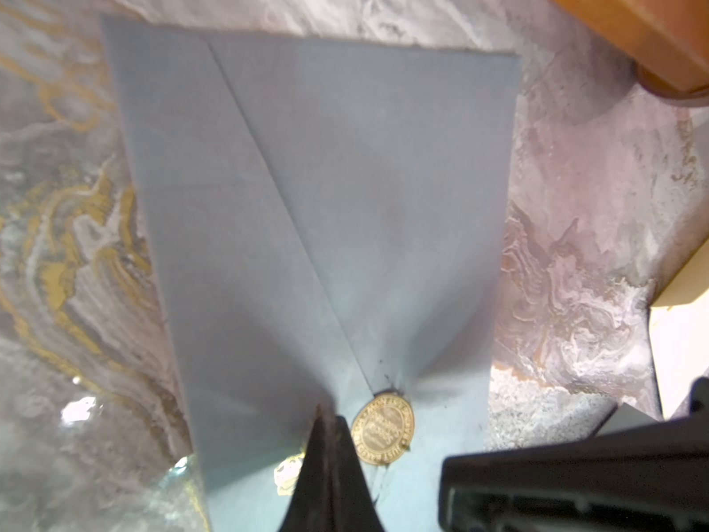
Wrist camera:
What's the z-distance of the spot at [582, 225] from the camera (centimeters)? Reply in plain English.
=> The spot at [582, 225] lies at roughly 13 cm from the camera.
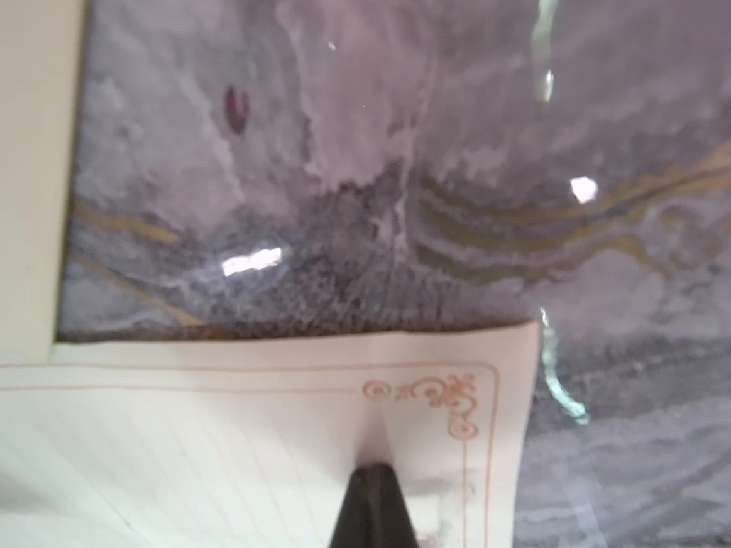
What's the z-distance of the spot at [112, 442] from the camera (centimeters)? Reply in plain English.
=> The spot at [112, 442] lies at roughly 10 cm from the camera.
